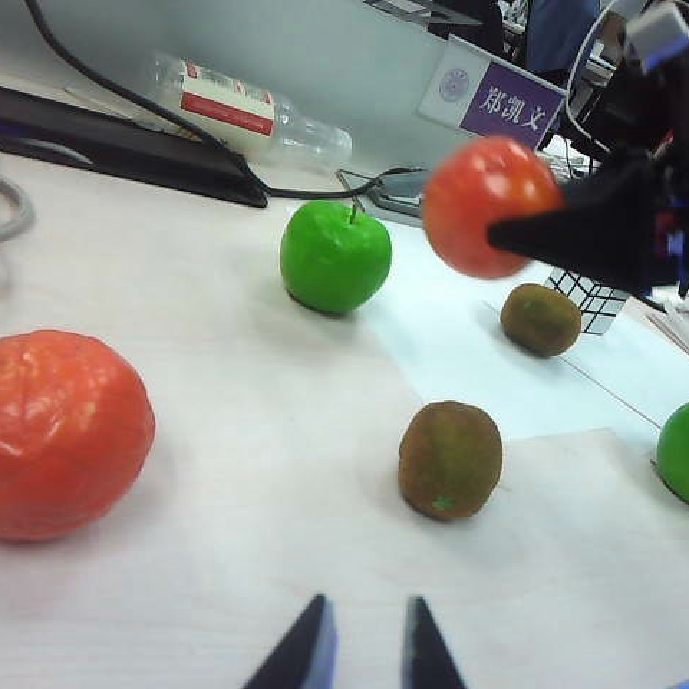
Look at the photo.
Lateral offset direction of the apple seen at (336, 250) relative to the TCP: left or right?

Left

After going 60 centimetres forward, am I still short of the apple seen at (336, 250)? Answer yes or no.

No

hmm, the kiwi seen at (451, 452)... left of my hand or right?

Right

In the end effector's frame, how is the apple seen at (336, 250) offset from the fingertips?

5.9 centimetres to the left / 7.8 centimetres down / 35.2 centimetres forward

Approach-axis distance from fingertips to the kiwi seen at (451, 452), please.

20.8 centimetres

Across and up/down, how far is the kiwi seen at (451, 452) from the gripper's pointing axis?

1.7 centimetres to the right / 13.6 centimetres down

